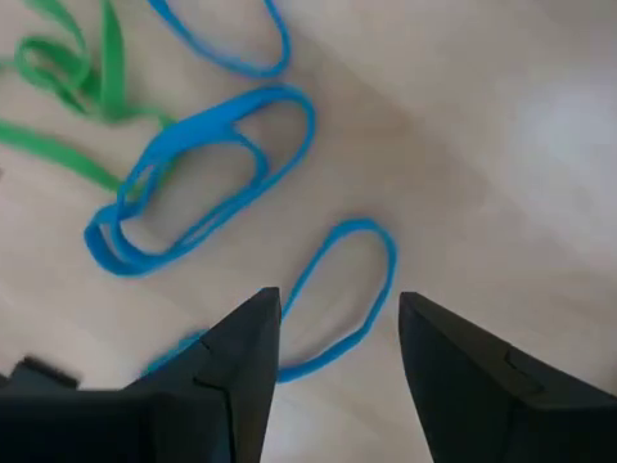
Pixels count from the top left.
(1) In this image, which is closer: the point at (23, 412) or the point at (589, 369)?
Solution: The point at (23, 412)
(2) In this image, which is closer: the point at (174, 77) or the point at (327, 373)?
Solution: The point at (174, 77)
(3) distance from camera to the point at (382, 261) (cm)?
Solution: About 14.7 centimetres
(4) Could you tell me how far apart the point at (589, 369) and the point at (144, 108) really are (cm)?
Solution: About 18.9 centimetres
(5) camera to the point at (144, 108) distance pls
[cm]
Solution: About 12.8 centimetres
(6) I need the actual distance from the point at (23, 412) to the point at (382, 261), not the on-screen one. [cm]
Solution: About 12.4 centimetres
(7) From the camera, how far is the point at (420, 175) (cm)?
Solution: About 13.4 centimetres
